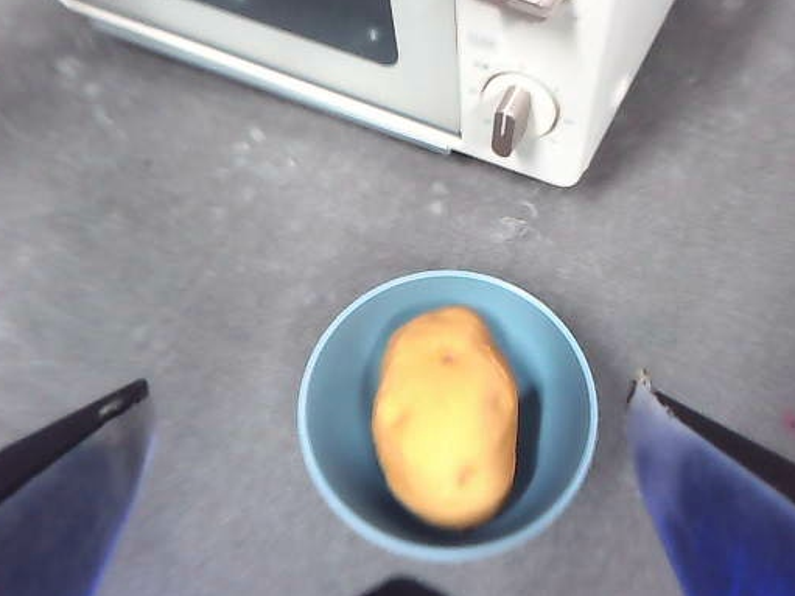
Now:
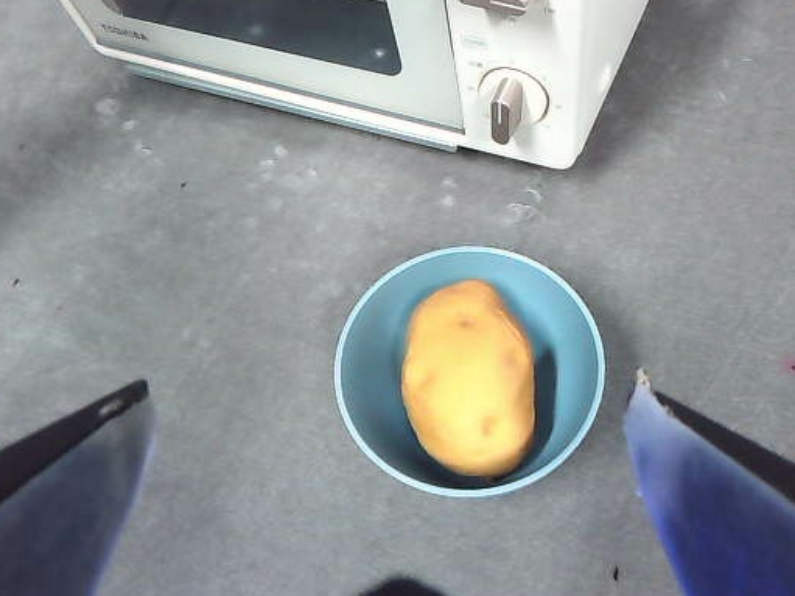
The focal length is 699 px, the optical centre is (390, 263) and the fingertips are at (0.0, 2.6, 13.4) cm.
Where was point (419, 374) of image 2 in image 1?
[392, 411]
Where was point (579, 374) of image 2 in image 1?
[566, 420]
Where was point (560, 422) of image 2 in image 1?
[542, 472]
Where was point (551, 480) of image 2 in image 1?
[527, 535]
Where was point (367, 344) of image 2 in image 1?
[338, 369]
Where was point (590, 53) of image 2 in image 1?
[610, 67]
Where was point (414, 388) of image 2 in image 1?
[386, 425]
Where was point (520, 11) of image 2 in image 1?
[540, 17]
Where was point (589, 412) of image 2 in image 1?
[576, 470]
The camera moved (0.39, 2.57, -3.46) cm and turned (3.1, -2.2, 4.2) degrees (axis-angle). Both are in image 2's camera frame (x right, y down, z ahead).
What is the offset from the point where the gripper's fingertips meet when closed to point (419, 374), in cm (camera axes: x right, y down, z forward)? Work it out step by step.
Same point in image 1: (392, 411)
Lens distortion: small
Without the rotation = (392, 411) rotated by (-3.1, 2.2, -4.2) degrees = (431, 450)
Disparity in y = 450 - 374 = 76 px
Pixels from centre = 450 - 263 = 187 px
Depth = (focal length * move down - pixels from centre * move ahead) / disparity = (699 * 2.57 - 187 * (-3.46)) / 76 = (1796.43 - (-647.02)) / 76 = 2443.45 / 76 = 32.2 cm
Right of the camera = (x - centre x) * depth / focal length = (419 - 390) * 32.2 / 699 = 1.3 cm
Down from the camera = (y - centre y) * depth / focal length = (374 - 263) * 32.2 / 699 = 5.1 cm
From the fingertips = (right, down, depth) - fingertips = (1.3, 5.1, 32.2) - (0.0, 2.6, 13.4) = (1.3, 2.5, 18.8) cm
Between the fingers? no
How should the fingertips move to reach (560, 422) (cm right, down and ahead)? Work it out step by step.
Same point in image 1: (542, 472)
Lens distortion: small
Without the rotation = (542, 472) rotated by (-3.1, 2.2, -4.2) degrees = (590, 503)
Disparity in y = 503 - 422 = 81 px
Pixels from centre = 503 - 263 = 240 px
Depth = (focal length * move down - pixels from centre * move ahead) / disparity = (699 * 2.57 - 240 * (-3.46)) / 81 = (1796.43 - (-830.4)) / 81 = 2626.83 / 81 = 32.4 cm
Right of the camera = (x - centre x) * depth / focal length = (560 - 390) * 32.4 / 699 = 7.9 cm
Down from the camera = (y - centre y) * depth / focal length = (422 - 263) * 32.4 / 699 = 7.4 cm
From the fingertips = (right, down, depth) - fingertips = (7.9, 7.4, 32.4) - (0.0, 2.6, 13.4) = (7.9, 4.8, 19.0) cm
Between the fingers? no
